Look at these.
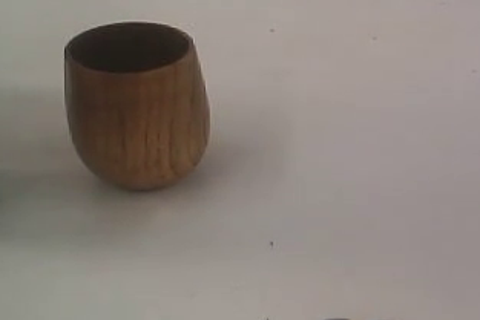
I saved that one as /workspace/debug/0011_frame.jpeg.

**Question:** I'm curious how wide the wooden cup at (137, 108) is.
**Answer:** About 80 mm.

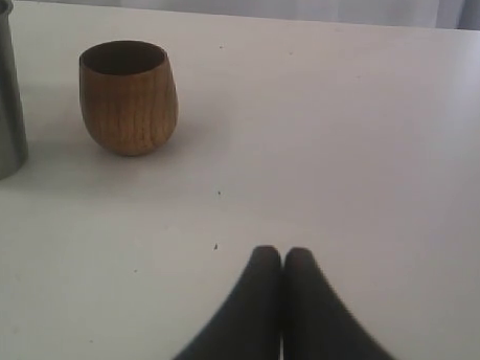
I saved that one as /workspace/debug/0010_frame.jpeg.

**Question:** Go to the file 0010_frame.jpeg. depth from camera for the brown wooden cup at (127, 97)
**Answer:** Around 417 mm.

